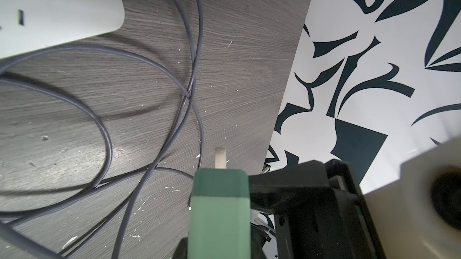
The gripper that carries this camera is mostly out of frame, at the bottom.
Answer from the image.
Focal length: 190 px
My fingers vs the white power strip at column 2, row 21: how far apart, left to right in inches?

4.7 inches left.

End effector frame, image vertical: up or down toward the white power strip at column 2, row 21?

Up.

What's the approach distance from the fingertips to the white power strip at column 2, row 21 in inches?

Around 2.3 inches.

